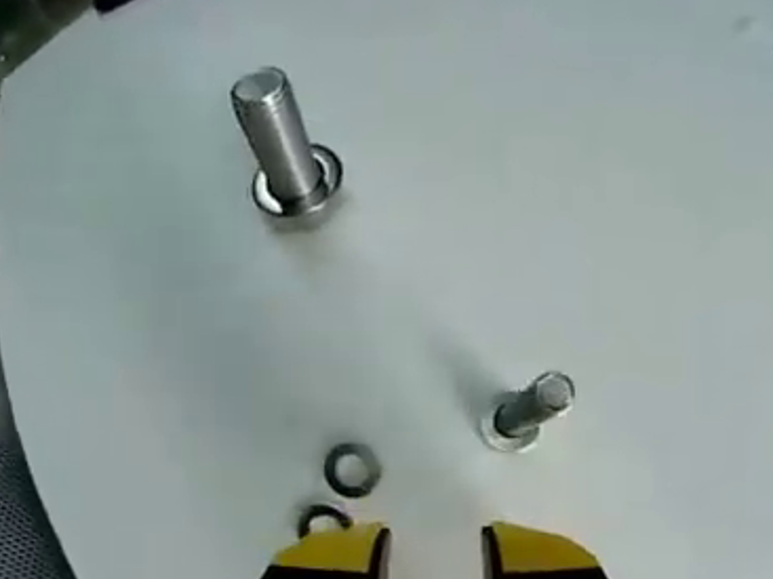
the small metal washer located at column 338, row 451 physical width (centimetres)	1.9
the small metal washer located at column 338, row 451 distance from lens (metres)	0.145
